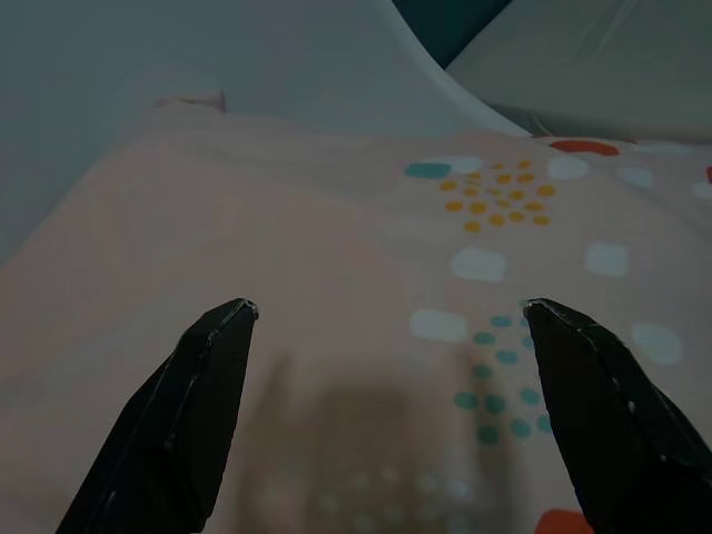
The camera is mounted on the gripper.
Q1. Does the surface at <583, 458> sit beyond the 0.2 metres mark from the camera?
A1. no

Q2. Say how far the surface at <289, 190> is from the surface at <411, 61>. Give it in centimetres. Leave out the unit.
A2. 23.1

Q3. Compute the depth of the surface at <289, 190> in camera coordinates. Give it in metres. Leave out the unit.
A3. 0.265

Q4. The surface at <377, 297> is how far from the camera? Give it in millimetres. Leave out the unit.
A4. 208

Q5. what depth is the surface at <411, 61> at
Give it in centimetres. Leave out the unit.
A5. 42.1

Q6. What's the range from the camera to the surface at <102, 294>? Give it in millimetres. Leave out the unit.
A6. 252

